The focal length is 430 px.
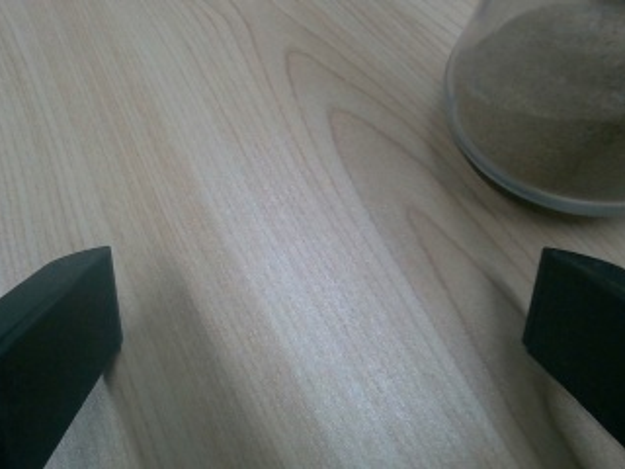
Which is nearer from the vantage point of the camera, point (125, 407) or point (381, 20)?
point (125, 407)

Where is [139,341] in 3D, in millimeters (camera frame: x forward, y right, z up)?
(97, -41, -25)

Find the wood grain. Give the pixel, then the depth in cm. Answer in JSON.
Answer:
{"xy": [260, 243], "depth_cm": 11.0}

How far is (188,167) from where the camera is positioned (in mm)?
119

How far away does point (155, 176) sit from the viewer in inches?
4.62

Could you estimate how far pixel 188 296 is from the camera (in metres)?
0.10

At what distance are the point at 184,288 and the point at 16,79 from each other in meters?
0.10

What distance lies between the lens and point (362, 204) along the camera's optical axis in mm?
117

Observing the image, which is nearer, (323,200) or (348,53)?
(323,200)

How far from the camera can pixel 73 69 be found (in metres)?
0.13

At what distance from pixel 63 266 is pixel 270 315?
4.8 centimetres

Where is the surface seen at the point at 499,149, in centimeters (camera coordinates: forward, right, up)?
(11.4, 4.8, 2.2)

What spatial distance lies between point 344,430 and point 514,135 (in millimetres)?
82

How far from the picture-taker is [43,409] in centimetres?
5.9

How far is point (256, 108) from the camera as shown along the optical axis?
0.428 feet

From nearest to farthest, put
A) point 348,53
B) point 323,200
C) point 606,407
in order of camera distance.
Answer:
point 606,407, point 323,200, point 348,53

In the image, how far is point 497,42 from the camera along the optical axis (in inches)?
4.04

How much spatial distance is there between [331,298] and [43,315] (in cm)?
6.4
